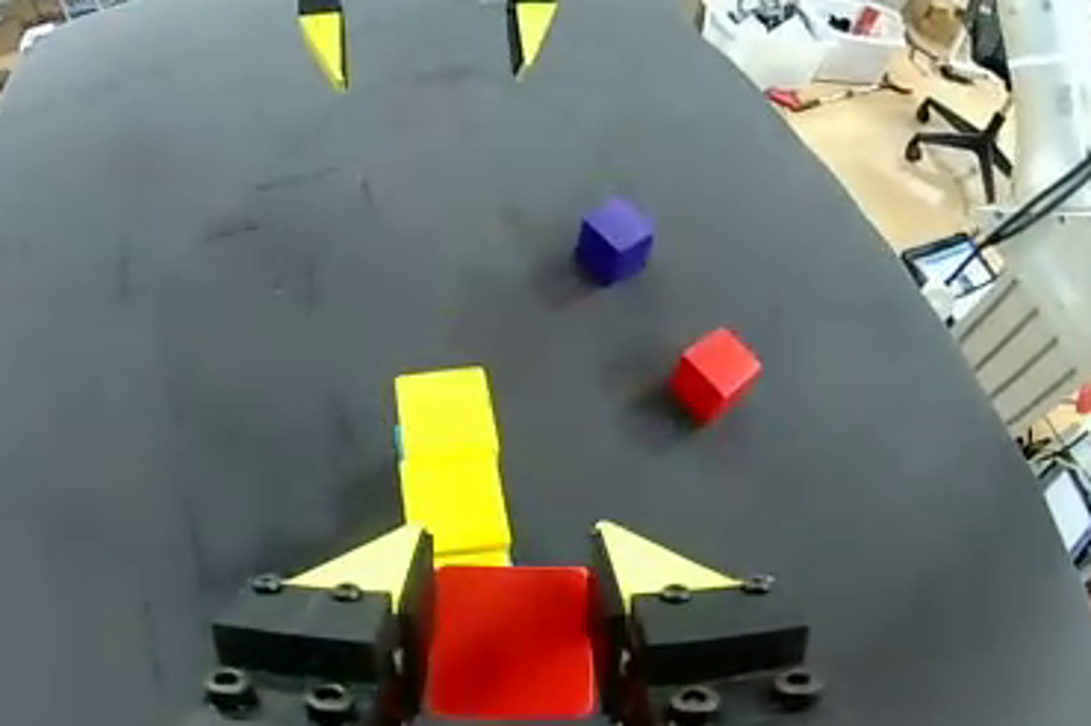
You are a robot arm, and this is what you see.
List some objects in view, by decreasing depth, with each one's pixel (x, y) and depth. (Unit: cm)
- purple cube: [614, 240], 33.0 cm
- yellow cube: [440, 408], 19.9 cm
- yellow cube: [458, 497], 18.2 cm

